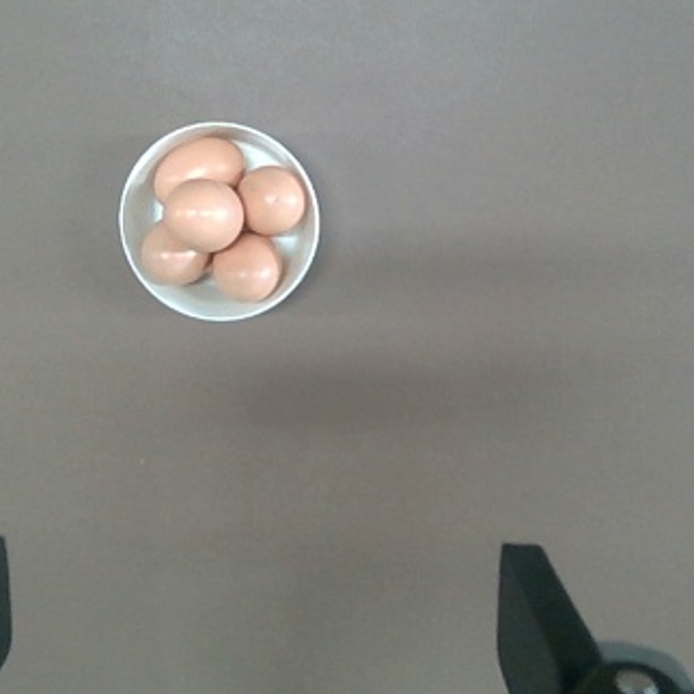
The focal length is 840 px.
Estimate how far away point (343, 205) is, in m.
0.54
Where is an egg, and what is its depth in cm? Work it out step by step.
Pixel: (210, 158)
Edge pixels: (155, 177), (242, 154)
Size in pixels = √((242 − 155)² + (177 − 154)²) = 90 px
Physical size ≈ 5.4 cm
Depth = focal length × physical size ÷ size in pixels = 840 × 5.4 ÷ 90 = 50.4 cm
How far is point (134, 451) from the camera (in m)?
0.57
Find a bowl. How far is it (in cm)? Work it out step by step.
Pixel: (199, 300)
Edge pixels: (218, 121), (218, 320)
Size in pixels = 320 − 121 = 199 px
Physical size ≈ 12.0 cm
Depth = focal length × physical size ÷ size in pixels = 840 × 12.0 ÷ 199 = 50.7 cm
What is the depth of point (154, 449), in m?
0.57
